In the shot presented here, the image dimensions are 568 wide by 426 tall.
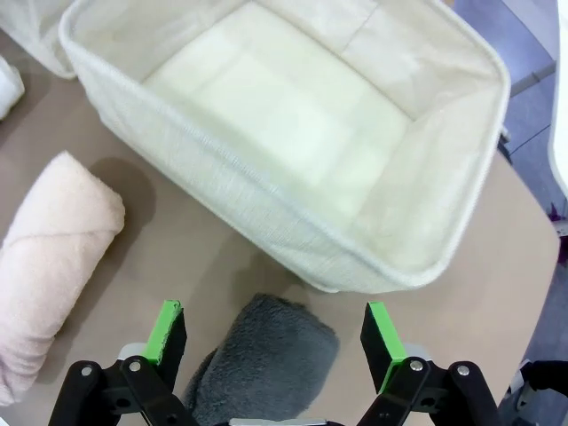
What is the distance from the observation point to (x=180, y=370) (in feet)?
0.793

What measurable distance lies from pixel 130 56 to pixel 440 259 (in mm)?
280

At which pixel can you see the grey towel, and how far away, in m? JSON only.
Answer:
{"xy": [266, 363], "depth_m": 0.186}

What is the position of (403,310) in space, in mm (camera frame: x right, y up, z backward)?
(115, -88, -288)

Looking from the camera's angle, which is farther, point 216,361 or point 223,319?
point 223,319

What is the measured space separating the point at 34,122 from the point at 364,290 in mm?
331

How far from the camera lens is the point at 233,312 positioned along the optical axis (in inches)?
10.13

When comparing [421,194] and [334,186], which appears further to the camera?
[334,186]

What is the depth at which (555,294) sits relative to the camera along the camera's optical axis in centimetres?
130.4

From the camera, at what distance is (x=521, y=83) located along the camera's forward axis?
1484 mm

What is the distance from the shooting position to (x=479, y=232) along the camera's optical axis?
12.59 inches

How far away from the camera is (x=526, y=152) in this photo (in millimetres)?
1441

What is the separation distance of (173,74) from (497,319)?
44.5 centimetres

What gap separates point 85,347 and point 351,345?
0.239 meters

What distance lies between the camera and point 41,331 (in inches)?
6.97

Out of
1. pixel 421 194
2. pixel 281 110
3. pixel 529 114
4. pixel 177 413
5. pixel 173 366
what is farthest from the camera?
pixel 529 114

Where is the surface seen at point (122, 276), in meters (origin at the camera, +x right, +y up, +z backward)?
(-0.136, -0.047, -0.242)

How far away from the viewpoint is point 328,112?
11.67 inches
